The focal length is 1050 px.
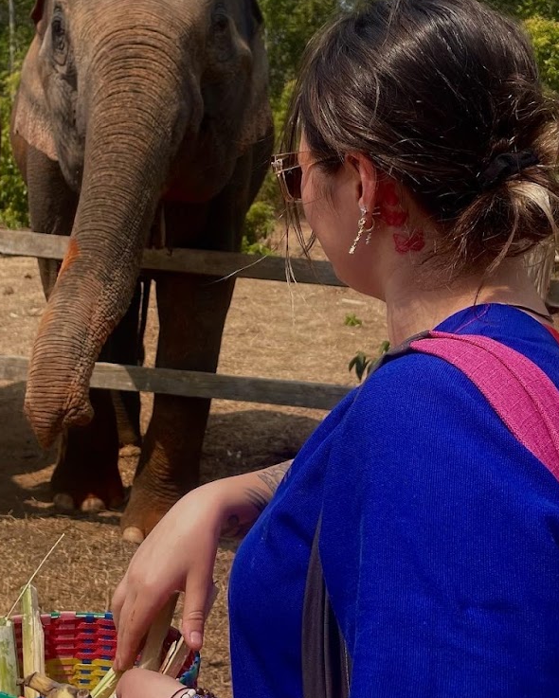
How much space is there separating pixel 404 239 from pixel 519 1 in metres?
25.3

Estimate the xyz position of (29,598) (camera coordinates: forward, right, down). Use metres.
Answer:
(2.09, -0.49, 0.49)

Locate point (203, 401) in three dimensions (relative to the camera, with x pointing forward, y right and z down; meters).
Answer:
(5.17, -0.37, 0.25)

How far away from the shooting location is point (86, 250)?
151 inches

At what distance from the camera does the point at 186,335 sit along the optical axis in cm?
512

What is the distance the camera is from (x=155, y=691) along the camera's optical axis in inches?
45.5

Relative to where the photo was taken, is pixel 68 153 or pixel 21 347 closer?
pixel 68 153

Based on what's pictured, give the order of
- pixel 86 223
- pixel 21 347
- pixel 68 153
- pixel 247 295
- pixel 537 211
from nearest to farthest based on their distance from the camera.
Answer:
pixel 537 211, pixel 86 223, pixel 68 153, pixel 21 347, pixel 247 295

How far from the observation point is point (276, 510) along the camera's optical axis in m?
1.17

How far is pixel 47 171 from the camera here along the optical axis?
5072 millimetres

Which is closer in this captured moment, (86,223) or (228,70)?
(86,223)

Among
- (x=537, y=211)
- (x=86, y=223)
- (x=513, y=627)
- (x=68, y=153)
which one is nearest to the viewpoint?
(x=513, y=627)

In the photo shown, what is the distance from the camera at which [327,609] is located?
3.46ft

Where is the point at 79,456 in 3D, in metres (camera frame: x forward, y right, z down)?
(5.23, -1.00, 0.54)

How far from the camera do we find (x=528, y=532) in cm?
86

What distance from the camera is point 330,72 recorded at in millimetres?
1164

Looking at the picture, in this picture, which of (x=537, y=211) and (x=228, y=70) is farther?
(x=228, y=70)

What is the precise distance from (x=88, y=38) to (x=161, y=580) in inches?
137

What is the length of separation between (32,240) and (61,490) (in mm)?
1368

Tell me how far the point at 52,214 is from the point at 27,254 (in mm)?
446

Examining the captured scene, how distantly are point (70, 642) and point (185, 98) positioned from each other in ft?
8.77

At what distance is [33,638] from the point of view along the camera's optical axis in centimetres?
207

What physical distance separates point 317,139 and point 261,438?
5644mm
